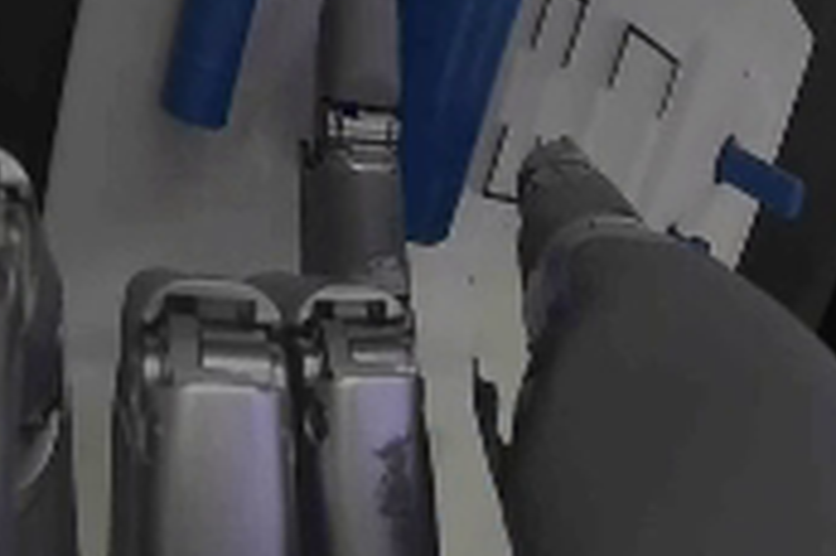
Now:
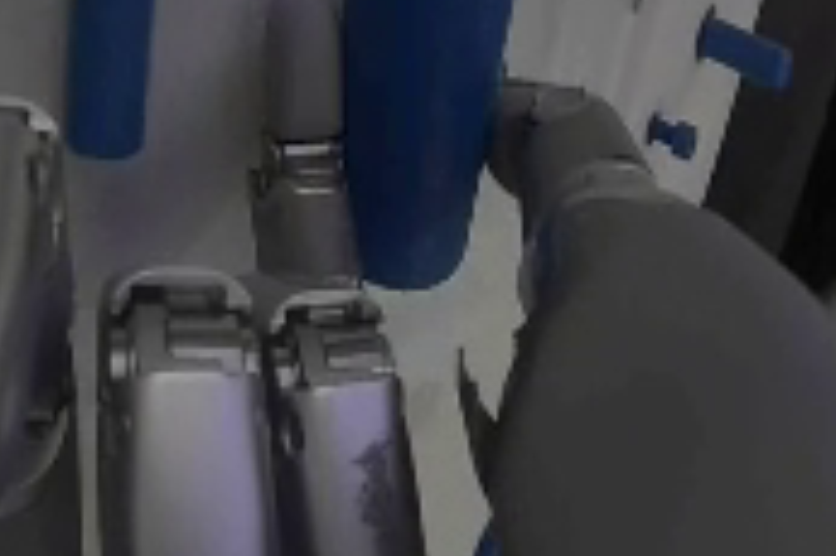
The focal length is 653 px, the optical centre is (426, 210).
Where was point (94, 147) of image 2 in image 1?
[187, 115]
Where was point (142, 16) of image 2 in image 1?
[246, 13]
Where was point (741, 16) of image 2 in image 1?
[761, 148]
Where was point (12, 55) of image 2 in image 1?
[128, 19]
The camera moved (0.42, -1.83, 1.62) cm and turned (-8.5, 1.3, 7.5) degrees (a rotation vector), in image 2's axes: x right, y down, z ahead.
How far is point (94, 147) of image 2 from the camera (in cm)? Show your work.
In image 1: (187, 115)
Lens distortion: too large to triangulate
Depth by eye ≈ 10.6 cm
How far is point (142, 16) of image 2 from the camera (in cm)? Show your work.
In image 1: (246, 13)
Lens distortion: too large to triangulate
Depth by eye ≈ 10.2 cm
